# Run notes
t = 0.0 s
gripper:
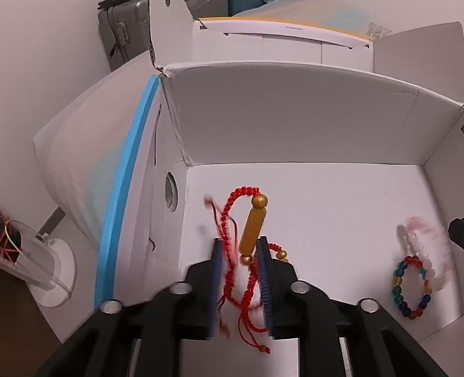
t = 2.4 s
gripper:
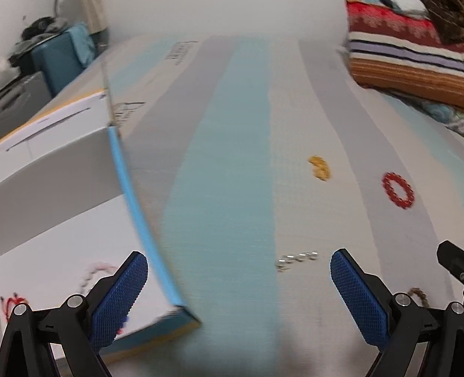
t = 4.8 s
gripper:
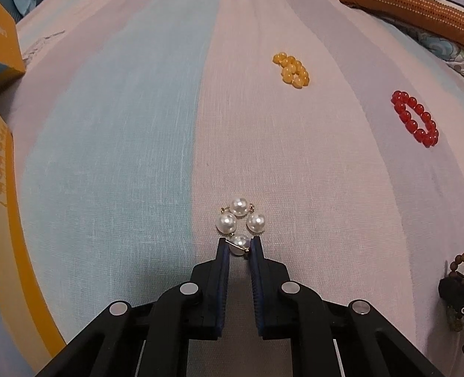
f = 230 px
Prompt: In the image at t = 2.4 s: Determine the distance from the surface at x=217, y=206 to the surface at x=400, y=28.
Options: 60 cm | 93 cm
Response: 93 cm

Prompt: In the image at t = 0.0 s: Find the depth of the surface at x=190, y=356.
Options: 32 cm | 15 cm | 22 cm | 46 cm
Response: 15 cm

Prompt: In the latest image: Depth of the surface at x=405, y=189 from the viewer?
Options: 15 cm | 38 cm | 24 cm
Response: 15 cm

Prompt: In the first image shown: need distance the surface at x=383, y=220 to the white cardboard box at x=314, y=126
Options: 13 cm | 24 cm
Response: 13 cm

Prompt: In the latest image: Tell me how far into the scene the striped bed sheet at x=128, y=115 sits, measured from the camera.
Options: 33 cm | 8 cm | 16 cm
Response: 16 cm

